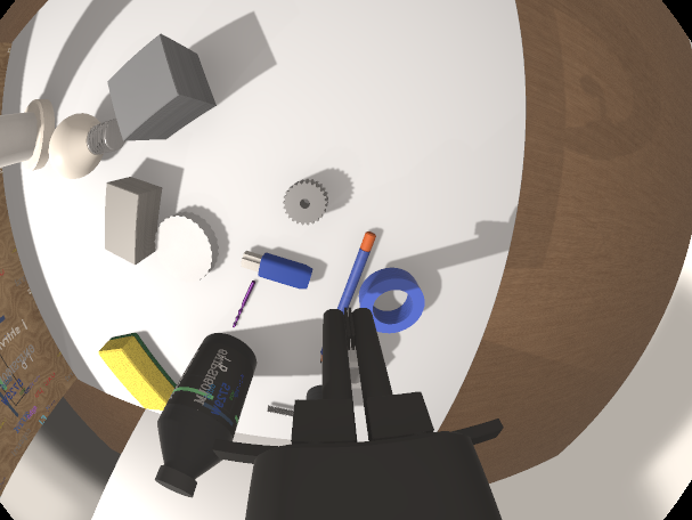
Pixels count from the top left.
Input: How far is the gear seen at (x=308, y=193) from me, looking through this camera? Use a full sentence.
Output: Relative to the camera, the gear seen at (x=308, y=193) sits at a depth of 16.0 cm.
Input: What's the depth to the point at (x=629, y=257)? Use a full sentence.
Output: The point at (x=629, y=257) sits 110.6 cm from the camera.
Input: If I'm looking through this camera, how far away is the cap seen at (x=186, y=246)? Use a full sentence.
Output: Along the camera's viewing axis, the cap seen at (x=186, y=246) is 17.7 cm out.
Input: closer to camera: the bottle seen at (x=203, y=411) or the bolt seen at (x=279, y=409)? Use a full sentence.
Output: Of the bottle seen at (x=203, y=411) and the bolt seen at (x=279, y=409), the one in front from the camera's view is the bottle.
Input: Which object has the greater depth, the plug seen at (x=278, y=269) or the point at (x=286, y=309)? Use a full sentence.
Output: Between the plug seen at (x=278, y=269) and the point at (x=286, y=309), the more distant from the lens is the point at (x=286, y=309).
Input: Taking depth into account, what's the distance between the cap seen at (x=186, y=246) and the point at (x=360, y=137)? Use a full sentence.
Output: A string stretched from the cap seen at (x=186, y=246) to the point at (x=360, y=137) would measure 15.6 cm.
